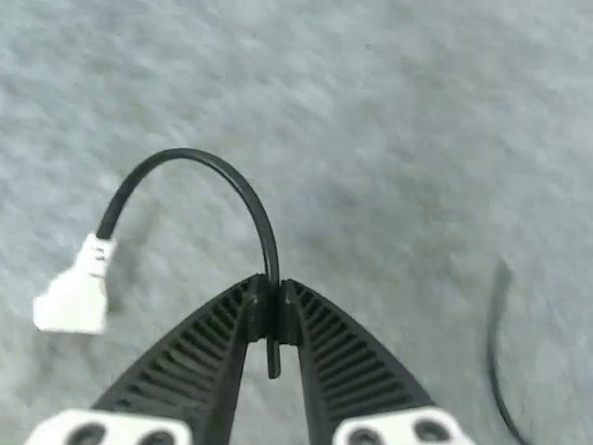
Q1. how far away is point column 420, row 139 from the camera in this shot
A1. Looks like 20.5 centimetres.

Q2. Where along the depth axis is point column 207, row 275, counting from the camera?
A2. 18.1 centimetres from the camera.

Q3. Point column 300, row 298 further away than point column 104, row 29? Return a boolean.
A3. false

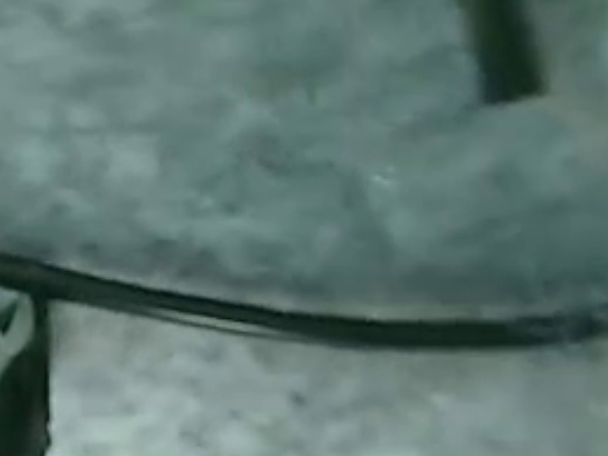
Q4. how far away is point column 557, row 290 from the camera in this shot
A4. Looks like 14.1 centimetres.

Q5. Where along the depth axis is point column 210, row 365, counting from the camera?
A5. 13.6 centimetres from the camera.

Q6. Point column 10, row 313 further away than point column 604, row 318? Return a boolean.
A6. false

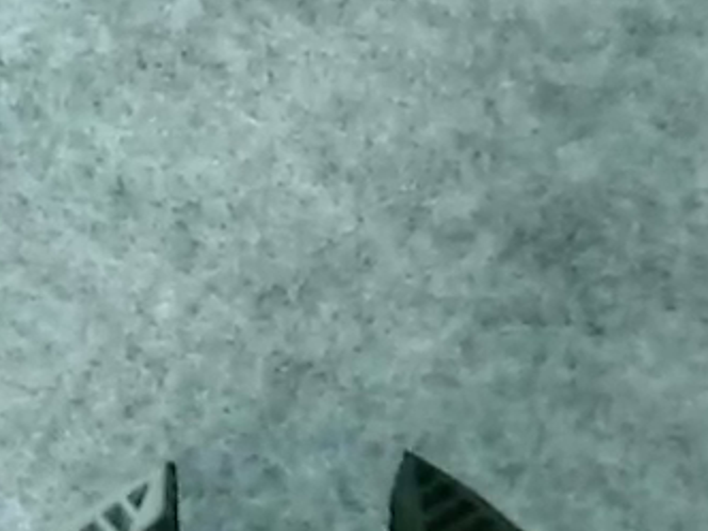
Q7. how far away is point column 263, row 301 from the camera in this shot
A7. Looks like 14.9 centimetres.

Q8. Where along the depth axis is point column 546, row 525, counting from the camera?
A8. 15.4 centimetres from the camera.

